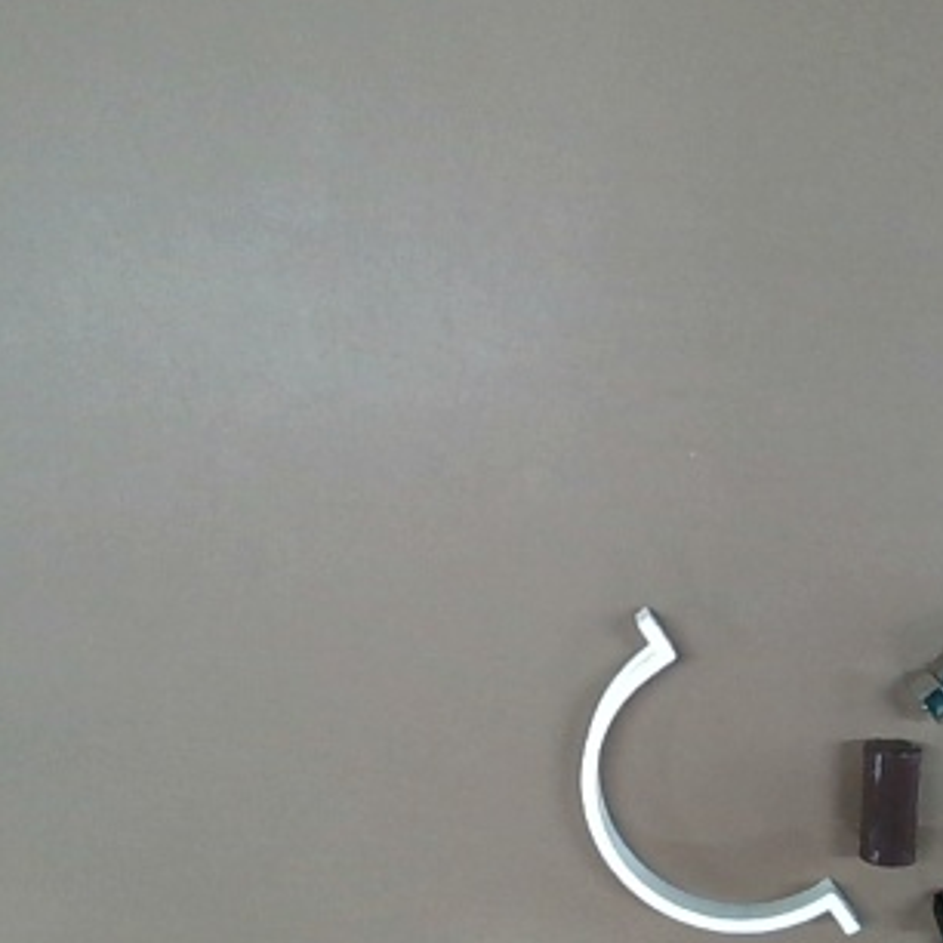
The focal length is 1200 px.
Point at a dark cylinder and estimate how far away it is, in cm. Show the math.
Pixel: (889, 762)
Opposite edges: (887, 864), (893, 741)
Size in pixels = √((893 − 887)² + (864 − 741)²) = 123 px
Physical size ≈ 6.4 cm
Distance = focal length × physical size ÷ size in pixels = 1200 × 6.4 ÷ 123 = 62.4 cm
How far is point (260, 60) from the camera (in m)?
0.590
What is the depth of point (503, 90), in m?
0.584
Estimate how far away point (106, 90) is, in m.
0.597
